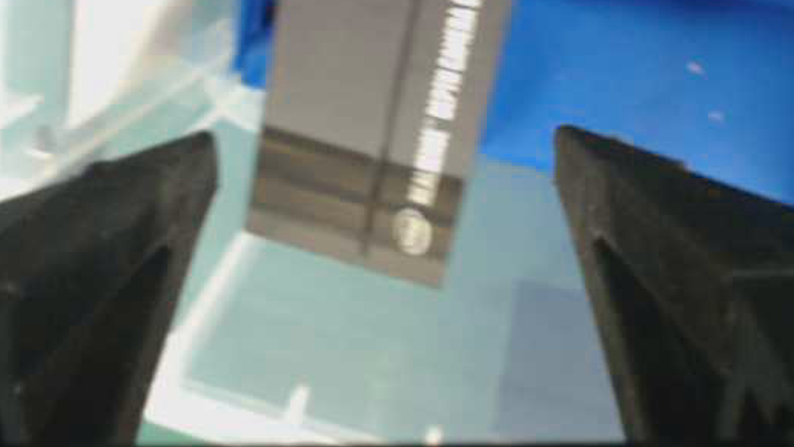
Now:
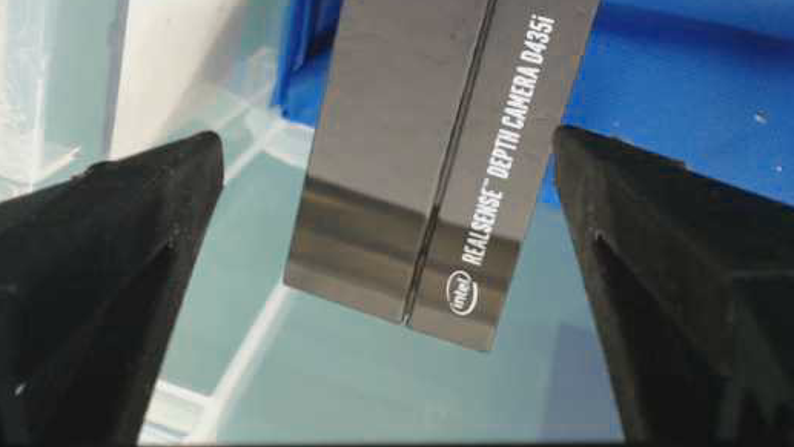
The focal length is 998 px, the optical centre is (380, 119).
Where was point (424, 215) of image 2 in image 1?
[373, 158]
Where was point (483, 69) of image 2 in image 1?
[421, 13]
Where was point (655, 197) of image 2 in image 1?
on the gripper
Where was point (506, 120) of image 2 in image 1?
[444, 62]
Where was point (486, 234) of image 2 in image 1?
[431, 173]
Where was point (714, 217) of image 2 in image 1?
on the gripper
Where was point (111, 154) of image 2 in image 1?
[73, 116]
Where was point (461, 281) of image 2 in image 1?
[411, 221]
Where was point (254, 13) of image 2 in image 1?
out of view
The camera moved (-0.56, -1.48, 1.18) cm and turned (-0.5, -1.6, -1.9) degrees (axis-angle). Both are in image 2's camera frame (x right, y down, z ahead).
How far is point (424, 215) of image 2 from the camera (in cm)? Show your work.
In image 1: (373, 158)
Lens distortion: small
Without the rotation = (373, 158) rotated by (0.5, 1.6, 1.9) degrees = (400, 149)
Disparity in y = 149 - 215 = -66 px
Pixels from centre = 149 - 119 = 30 px
Depth = (focal length · move down - pixels from centre · move ahead) / disparity = (998 · (-1.48) - 30 · 1.18) / (-66) = (-1477.04 - 35.4) / (-66) = -1512.44 / (-66) = 22.9 cm
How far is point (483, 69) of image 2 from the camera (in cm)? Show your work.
In image 1: (421, 13)
Lens distortion: small
Without the rotation = (421, 13) rotated by (0.5, 1.6, 1.9) degrees = (453, 6)
Disparity in y = 6 - 69 = -63 px
Pixels from centre = 6 - 119 = -113 px
Depth = (focal length · move down - pixels from centre · move ahead) / disparity = (998 · (-1.48) - (-113) · 1.18) / (-63) = (-1477.04 - (-133.34)) / (-63) = -1343.7 / (-63) = 21.3 cm
